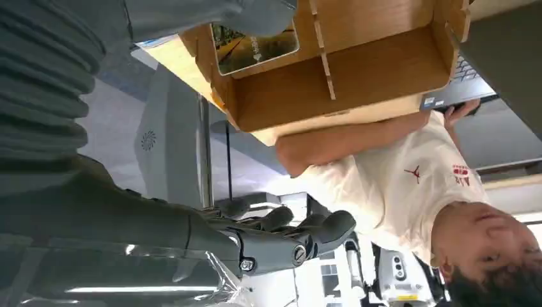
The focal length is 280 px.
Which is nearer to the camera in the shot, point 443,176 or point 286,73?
point 286,73

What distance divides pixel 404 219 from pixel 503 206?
2462 millimetres

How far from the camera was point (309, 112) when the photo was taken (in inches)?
10.74

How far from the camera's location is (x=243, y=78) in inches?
11.89

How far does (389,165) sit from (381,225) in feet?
0.490

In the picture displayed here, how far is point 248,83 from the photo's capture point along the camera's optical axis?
30.0 cm

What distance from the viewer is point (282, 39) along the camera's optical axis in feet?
0.580

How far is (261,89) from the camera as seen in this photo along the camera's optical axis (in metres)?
0.294

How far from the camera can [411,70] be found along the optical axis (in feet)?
0.849

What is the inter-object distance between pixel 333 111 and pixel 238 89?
4.13 inches

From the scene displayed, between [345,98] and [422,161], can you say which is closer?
[345,98]

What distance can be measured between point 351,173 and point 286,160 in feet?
0.506

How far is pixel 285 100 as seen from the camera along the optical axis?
284mm

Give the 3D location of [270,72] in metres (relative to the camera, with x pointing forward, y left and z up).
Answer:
(0.298, 0.001, 0.089)

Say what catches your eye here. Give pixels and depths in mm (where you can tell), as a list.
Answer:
- cardboard box (357, 82)
- picture card (255, 45): 180 mm

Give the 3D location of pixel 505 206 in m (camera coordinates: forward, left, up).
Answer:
(2.392, -2.043, -0.451)

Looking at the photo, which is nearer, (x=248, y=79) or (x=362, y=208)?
(x=248, y=79)

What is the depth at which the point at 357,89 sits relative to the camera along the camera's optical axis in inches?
10.55
